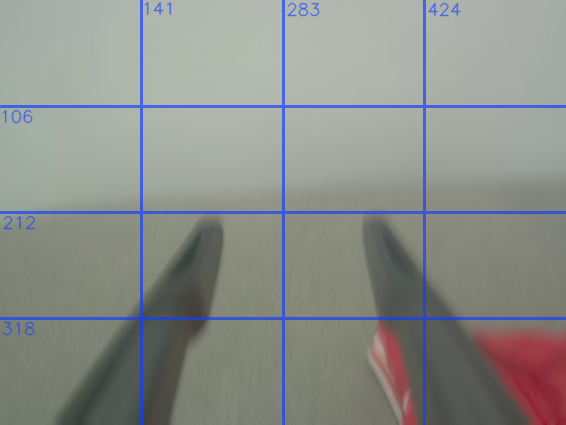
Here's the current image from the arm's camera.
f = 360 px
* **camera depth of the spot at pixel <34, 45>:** 564 mm
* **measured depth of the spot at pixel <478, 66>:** 597 mm
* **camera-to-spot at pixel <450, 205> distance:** 436 mm
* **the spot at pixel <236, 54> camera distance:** 578 mm
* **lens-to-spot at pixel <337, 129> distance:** 646 mm
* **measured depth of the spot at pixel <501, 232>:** 374 mm
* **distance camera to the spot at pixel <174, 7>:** 543 mm
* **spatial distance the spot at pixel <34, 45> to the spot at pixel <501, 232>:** 724 mm
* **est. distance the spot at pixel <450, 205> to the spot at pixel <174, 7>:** 502 mm
